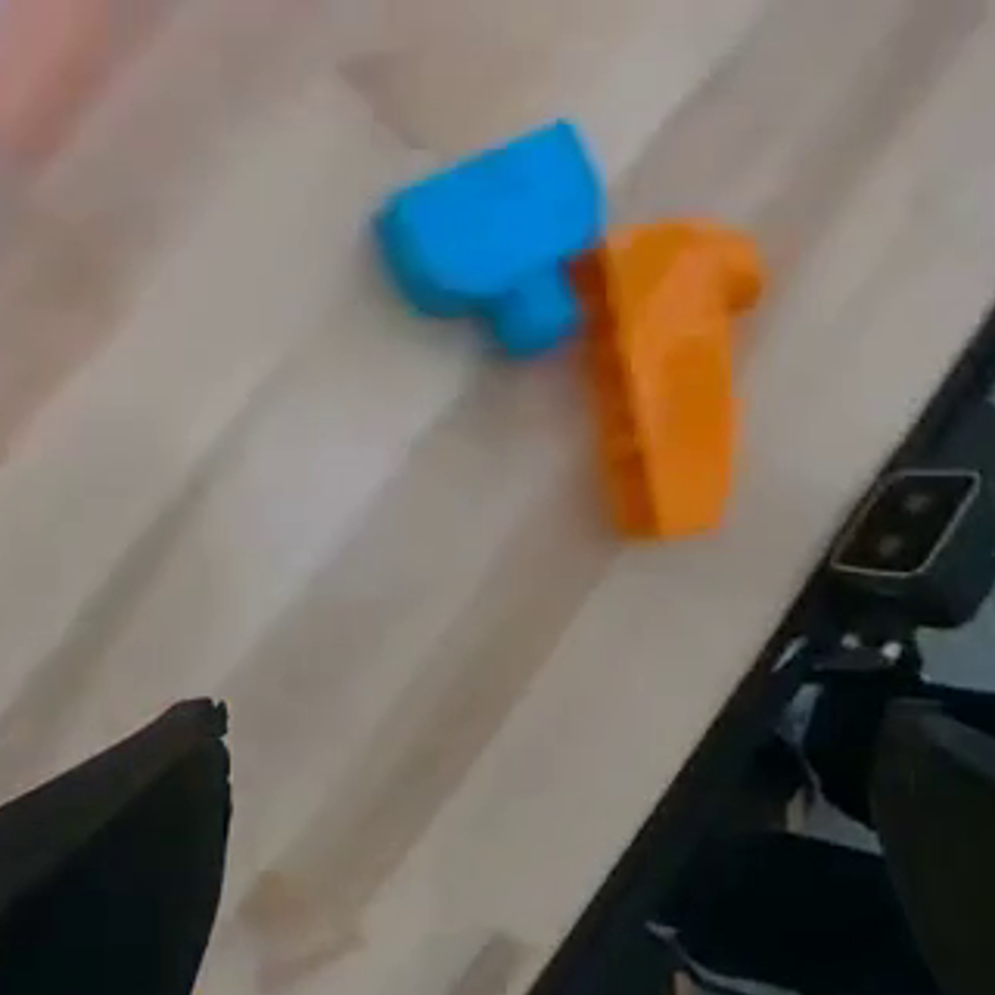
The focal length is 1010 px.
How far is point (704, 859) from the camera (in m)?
0.346
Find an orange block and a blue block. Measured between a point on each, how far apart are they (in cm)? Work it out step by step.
Orange block: at (666, 281), depth ≈ 30.5 cm
Blue block: at (480, 231), depth ≈ 28.9 cm
Offset across the image ≈ 5.8 cm
Depth offset = 30.5 - 28.9 = 1.6 cm
Straight-line distance = √(offset across the image² + depth offset²) = √(5.8² + 1.6²) = 6.0 cm
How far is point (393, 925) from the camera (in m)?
0.319
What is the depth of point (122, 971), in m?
0.078
